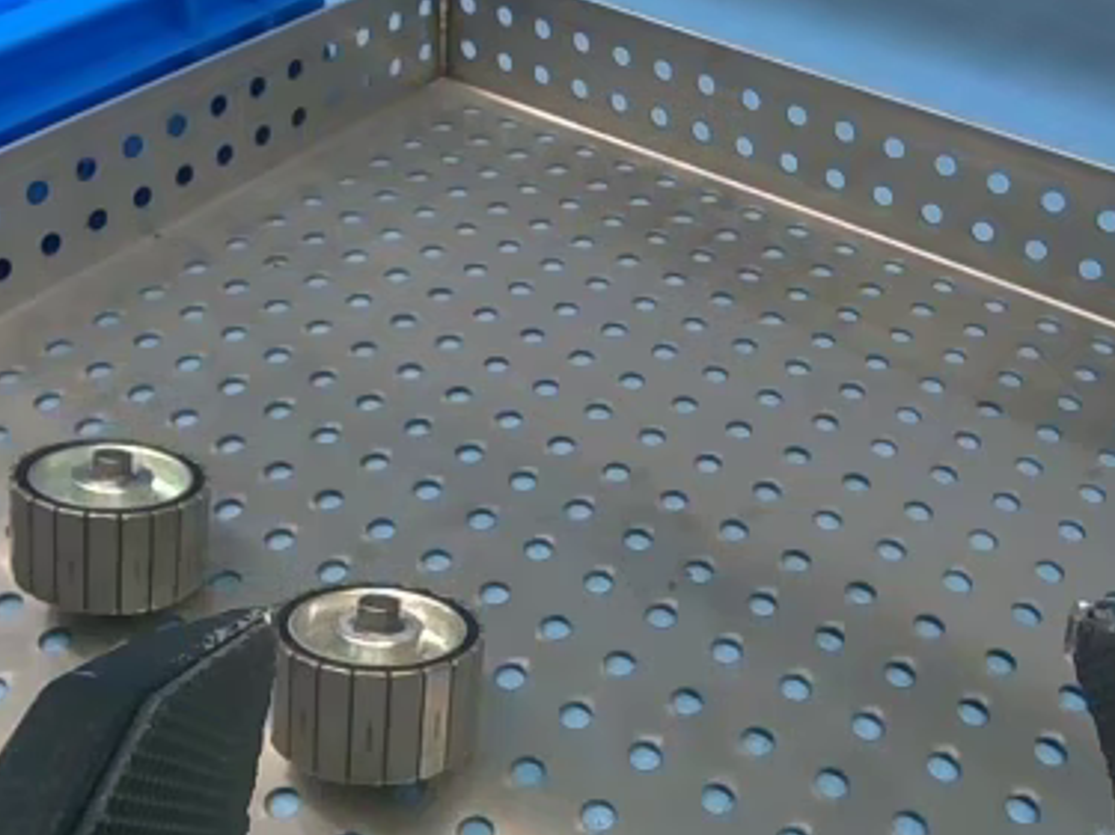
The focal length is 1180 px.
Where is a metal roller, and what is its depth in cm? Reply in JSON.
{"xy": [376, 664], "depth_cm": 20.3}
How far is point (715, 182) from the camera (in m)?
0.41
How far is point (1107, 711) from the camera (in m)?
0.10
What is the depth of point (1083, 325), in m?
0.35
